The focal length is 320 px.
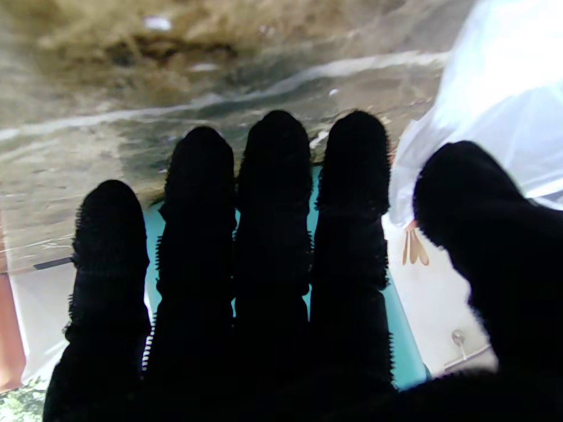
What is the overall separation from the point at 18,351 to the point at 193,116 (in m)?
0.506

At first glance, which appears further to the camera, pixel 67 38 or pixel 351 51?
pixel 351 51

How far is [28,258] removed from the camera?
0.296 metres

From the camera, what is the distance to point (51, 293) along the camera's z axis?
1.436ft

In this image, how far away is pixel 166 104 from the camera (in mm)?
79

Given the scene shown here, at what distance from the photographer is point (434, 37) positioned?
0.273 ft

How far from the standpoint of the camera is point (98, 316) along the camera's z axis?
8.8 cm

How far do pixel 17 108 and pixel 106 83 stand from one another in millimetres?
19

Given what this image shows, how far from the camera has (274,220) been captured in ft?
0.256

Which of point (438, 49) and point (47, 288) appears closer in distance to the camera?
point (438, 49)

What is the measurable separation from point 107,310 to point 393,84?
0.113 metres

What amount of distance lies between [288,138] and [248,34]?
24mm

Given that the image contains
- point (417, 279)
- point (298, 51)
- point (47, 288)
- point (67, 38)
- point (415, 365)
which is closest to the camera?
point (67, 38)

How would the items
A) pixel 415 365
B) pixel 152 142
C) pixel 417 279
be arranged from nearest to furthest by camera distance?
pixel 152 142 → pixel 415 365 → pixel 417 279

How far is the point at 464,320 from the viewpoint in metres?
0.692

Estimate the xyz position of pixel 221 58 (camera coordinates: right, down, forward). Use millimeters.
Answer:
(-13, -32, 68)

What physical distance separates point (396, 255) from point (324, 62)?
65.0 centimetres

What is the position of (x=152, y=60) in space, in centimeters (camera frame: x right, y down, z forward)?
(-2.6, -3.0, 6.2)

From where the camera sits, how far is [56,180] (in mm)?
109

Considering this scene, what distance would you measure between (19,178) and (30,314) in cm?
44.4

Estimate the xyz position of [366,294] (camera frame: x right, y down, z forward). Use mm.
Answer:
(23, 23, 90)

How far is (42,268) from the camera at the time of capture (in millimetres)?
435

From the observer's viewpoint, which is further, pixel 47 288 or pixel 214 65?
pixel 47 288
